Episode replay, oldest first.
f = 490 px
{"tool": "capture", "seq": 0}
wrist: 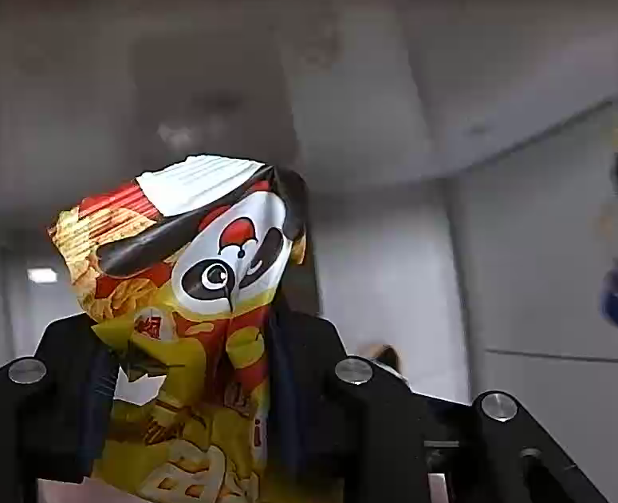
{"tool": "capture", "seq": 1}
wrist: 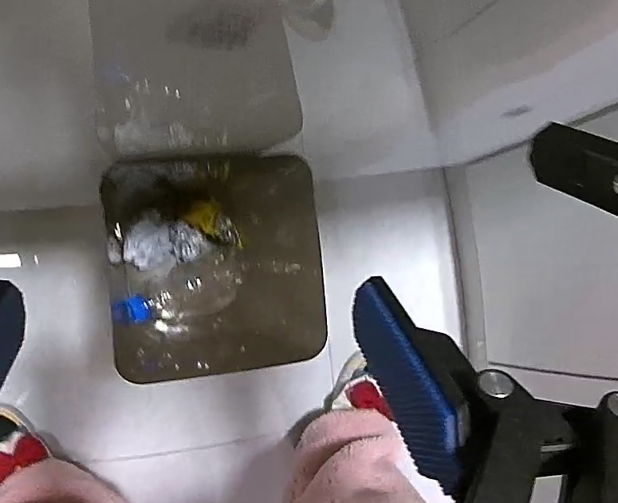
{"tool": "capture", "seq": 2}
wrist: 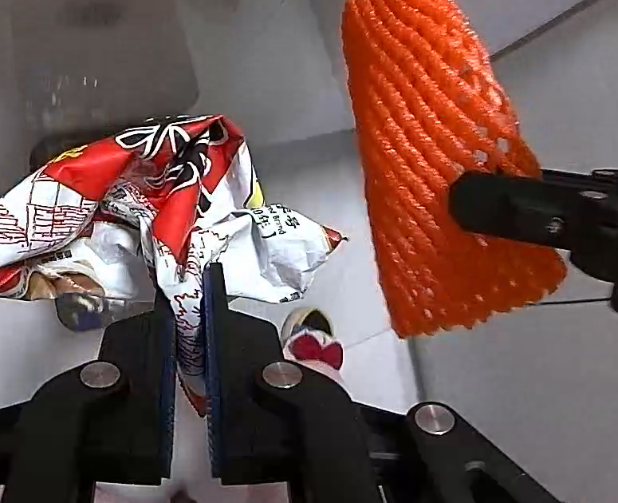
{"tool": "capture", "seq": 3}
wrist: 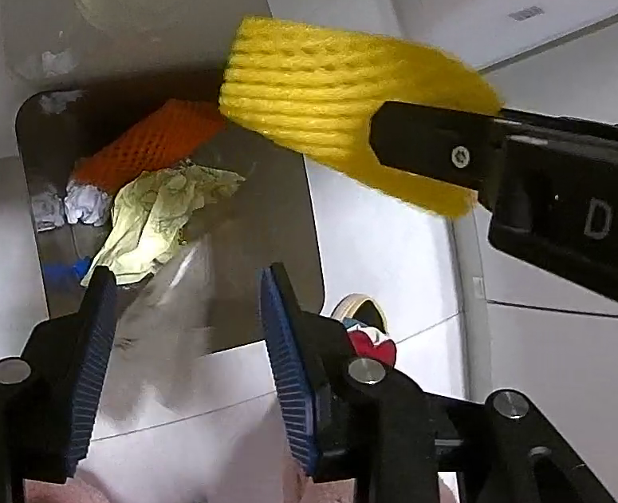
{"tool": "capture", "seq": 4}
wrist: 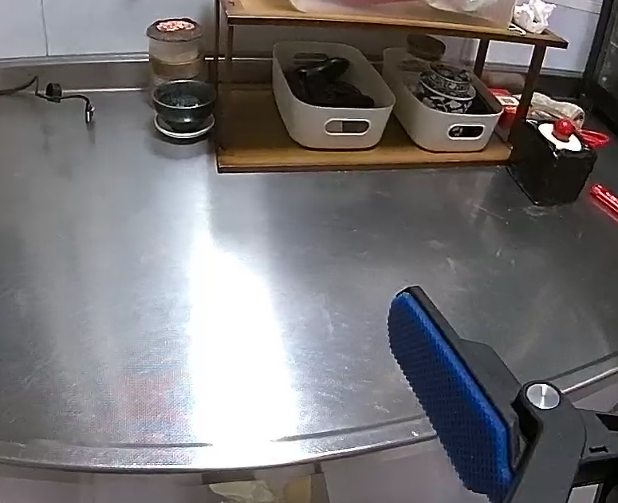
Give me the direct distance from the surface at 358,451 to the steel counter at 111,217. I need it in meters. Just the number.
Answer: 0.338
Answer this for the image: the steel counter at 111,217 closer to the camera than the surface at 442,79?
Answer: yes
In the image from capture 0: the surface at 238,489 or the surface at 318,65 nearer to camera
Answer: surface at 238,489
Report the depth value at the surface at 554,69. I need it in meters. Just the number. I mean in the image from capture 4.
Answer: 0.900
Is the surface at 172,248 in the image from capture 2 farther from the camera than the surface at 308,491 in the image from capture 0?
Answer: yes
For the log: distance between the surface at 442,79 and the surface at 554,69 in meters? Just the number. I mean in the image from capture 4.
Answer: 0.476
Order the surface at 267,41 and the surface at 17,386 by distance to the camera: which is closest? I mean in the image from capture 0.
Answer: surface at 17,386
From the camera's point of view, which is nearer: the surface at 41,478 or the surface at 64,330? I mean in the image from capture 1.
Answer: surface at 41,478
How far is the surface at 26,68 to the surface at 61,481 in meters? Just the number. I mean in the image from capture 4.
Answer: 0.611
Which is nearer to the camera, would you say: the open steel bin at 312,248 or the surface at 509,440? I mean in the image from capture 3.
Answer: surface at 509,440
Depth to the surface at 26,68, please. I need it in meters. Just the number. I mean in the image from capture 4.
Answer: 0.624
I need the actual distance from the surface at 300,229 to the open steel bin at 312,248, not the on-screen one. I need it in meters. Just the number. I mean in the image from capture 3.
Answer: 0.017
